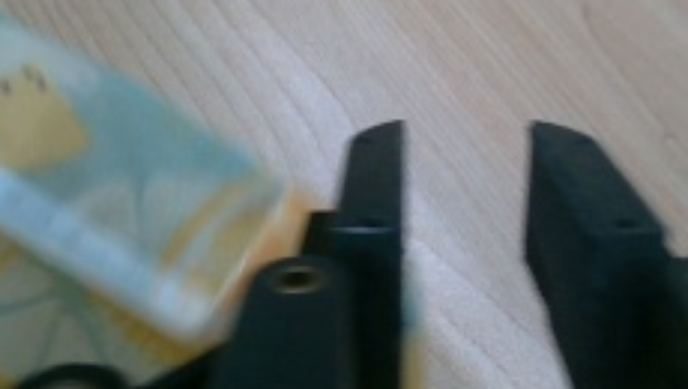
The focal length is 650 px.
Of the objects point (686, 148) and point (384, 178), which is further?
point (686, 148)

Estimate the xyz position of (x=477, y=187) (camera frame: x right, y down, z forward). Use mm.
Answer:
(44, -3, 212)

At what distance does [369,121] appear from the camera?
225 millimetres

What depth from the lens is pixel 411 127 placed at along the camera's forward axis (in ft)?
0.730

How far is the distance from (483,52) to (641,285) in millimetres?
171

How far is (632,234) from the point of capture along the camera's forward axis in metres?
0.071

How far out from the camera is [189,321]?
4.18 inches

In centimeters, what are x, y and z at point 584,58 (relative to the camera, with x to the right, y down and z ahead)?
(8.8, -4.9, 22.6)

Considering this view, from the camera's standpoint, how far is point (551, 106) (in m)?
0.220

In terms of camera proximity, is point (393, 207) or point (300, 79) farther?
point (300, 79)

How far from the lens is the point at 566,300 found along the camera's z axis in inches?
3.22

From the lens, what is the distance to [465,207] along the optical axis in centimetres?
21.0

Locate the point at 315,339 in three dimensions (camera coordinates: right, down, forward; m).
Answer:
(-0.002, 0.013, 0.063)

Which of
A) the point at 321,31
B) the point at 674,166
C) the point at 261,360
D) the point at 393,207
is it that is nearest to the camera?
the point at 261,360

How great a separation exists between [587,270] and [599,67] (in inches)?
6.77

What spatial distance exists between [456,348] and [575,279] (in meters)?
0.122

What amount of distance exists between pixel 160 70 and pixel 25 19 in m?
0.060

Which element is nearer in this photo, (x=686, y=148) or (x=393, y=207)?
(x=393, y=207)

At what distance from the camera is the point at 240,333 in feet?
0.212

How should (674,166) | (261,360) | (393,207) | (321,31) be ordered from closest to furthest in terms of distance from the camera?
1. (261,360)
2. (393,207)
3. (674,166)
4. (321,31)

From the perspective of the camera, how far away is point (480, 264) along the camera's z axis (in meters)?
0.203

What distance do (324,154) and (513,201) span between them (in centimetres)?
6.5

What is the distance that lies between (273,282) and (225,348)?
0.011 m
